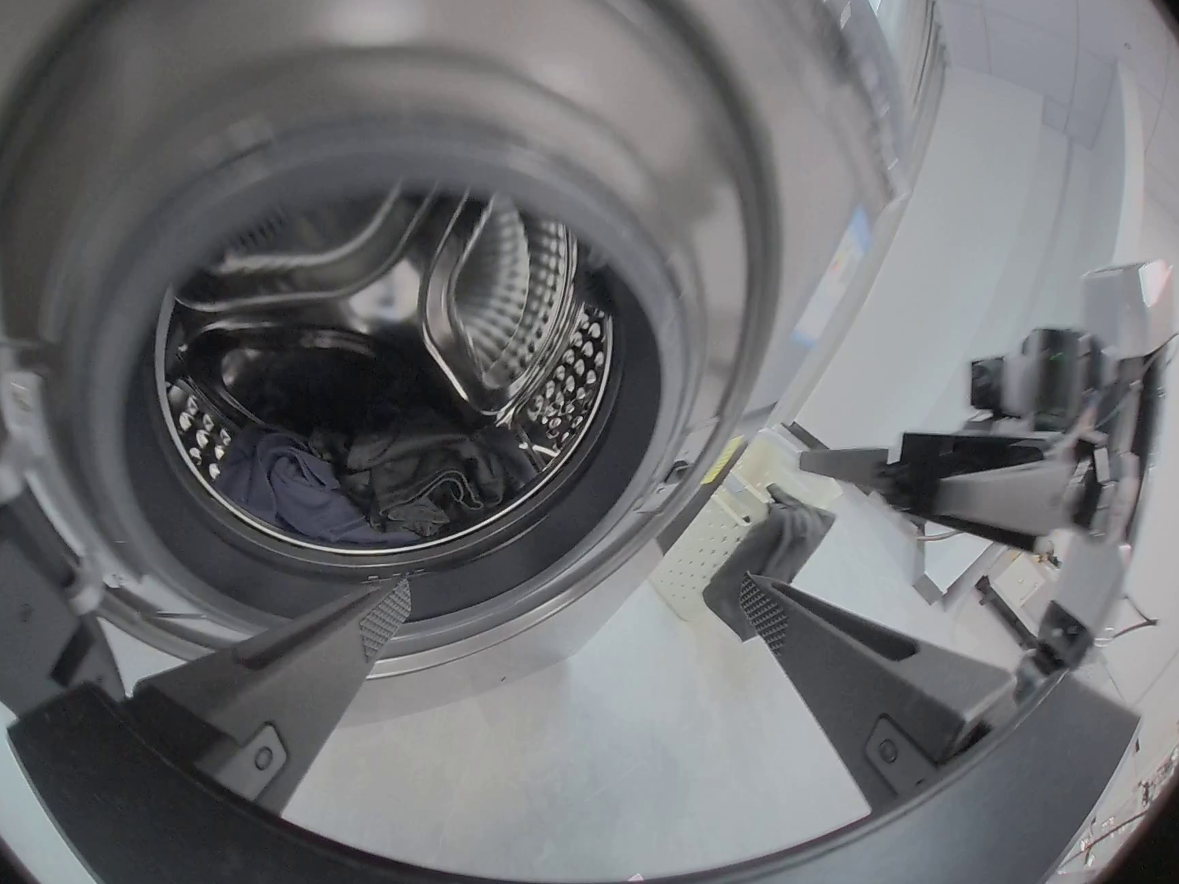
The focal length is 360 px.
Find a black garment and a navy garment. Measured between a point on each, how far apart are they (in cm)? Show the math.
Black garment: pixel (419, 476), depth ~ 30.8 cm
Navy garment: pixel (274, 476), depth ~ 26.1 cm
Difference across the image ~ 13.0 cm
Depth difference = 30.8 - 26.1 = 4.7 cm
Distance = sqrt(difference across the image**2 + depth difference**2) = sqrt(13.0**2 + 4.7**2) = 13.8 cm
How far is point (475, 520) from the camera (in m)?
0.328
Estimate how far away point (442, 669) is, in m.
0.301
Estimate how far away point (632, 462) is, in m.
0.252
